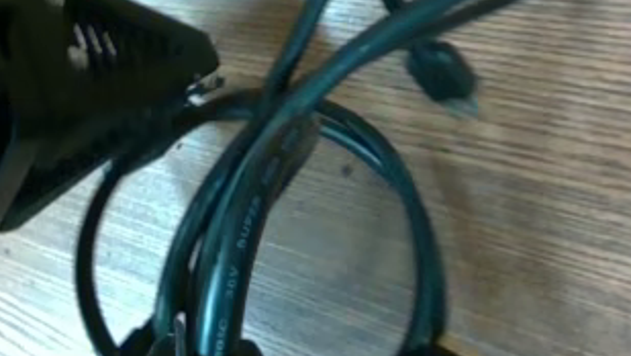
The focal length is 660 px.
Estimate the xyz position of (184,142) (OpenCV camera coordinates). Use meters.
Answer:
(-0.055, -0.015, 0.271)

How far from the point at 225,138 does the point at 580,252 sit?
130 mm

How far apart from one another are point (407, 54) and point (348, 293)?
0.087 m

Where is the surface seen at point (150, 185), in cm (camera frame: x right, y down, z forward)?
(-7.2, 0.3, 28.0)

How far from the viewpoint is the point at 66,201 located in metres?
0.300

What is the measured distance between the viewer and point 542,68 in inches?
8.55

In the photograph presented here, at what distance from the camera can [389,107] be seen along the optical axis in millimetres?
237

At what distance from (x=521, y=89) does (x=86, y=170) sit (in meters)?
0.138

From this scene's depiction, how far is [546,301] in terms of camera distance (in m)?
0.220

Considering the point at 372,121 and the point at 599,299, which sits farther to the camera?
the point at 372,121

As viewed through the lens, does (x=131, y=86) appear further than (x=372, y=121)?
No

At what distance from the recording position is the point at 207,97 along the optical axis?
265mm

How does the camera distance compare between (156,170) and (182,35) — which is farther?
(156,170)

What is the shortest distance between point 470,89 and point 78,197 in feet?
0.589

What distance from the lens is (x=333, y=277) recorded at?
247 millimetres

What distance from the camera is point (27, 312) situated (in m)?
0.314

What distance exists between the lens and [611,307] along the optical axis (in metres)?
0.213

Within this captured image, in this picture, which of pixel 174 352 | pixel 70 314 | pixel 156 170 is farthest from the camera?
pixel 70 314

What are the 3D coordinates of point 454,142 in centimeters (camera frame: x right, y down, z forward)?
(4.5, -1.2, 22.9)

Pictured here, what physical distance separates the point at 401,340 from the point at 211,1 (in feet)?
0.486

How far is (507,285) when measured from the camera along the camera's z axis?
22.4 centimetres

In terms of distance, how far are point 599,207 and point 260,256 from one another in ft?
0.383

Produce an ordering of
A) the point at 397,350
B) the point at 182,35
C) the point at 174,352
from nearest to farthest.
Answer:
the point at 174,352 < the point at 182,35 < the point at 397,350
